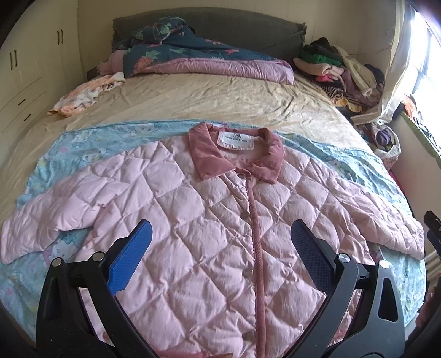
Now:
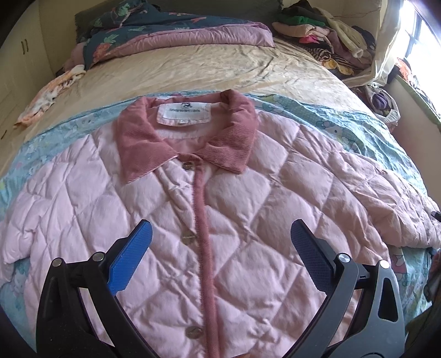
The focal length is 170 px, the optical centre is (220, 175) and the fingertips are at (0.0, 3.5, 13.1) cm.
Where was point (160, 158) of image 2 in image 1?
[225, 168]
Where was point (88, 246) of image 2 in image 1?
[171, 219]
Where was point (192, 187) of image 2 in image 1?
[246, 188]
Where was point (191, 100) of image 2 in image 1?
[239, 132]
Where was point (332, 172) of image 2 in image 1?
[328, 189]
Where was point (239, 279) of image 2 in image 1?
[274, 240]
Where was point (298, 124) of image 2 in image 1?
[309, 157]
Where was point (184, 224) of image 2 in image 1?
[242, 208]
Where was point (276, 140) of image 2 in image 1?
[294, 166]
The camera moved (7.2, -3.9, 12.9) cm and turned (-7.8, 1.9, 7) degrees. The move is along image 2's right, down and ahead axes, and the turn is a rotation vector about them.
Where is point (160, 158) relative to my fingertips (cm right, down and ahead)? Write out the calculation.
In image 1: (225, 168)
Lens distortion: small
Corrected for the turn = (225, 168) rotated by (7.8, -1.9, -7) degrees = (217, 144)
Shift in x = 217 - 160 = 57 px
Pixels from centre = 217 - 220 = -3 px
Depth = (focal length * move right - pixels from centre * move ahead) / shift = (170 * 7.2 - (-3) * 12.9) / 57 = (1224 - (-38.7)) / 57 = 1262.7 / 57 = 22.2 cm
Right of the camera ≈ -8.2 cm
Down from the camera ≈ -2.3 cm
From the fingertips = (right, down, depth) - fingertips = (-8.2, -2.3, 22.2) - (0.0, 3.5, 13.1) = (-8.2, -5.8, 9.1) cm
Between the fingers? no
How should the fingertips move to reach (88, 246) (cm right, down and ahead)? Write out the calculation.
In image 1: (171, 219)
Lens distortion: too large to triangulate
Estimated depth ≈ 14.0 cm
Right of the camera ≈ -15.3 cm
Down from the camera ≈ 8.2 cm
From the fingertips = (right, down, depth) - fingertips = (-15.3, 8.2, 14.0) - (0.0, 3.5, 13.1) = (-15.3, 4.7, 0.9) cm
Between the fingers? no
